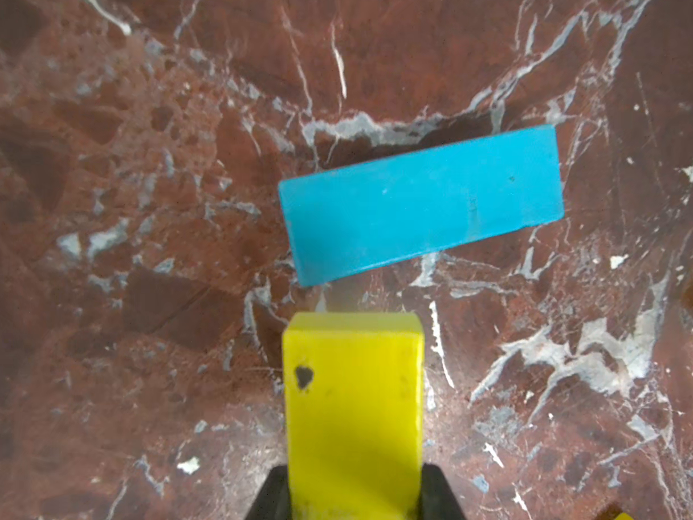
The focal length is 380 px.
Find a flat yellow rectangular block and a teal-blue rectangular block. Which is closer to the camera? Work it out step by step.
Flat yellow rectangular block: at (351, 390), depth ~ 7.8 cm
Teal-blue rectangular block: at (422, 204), depth ~ 11.6 cm
Depths: 7.8 < 11.6
Closer to the camera: flat yellow rectangular block
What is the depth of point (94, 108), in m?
0.11
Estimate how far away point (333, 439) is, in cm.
8.0
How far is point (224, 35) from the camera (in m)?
0.11
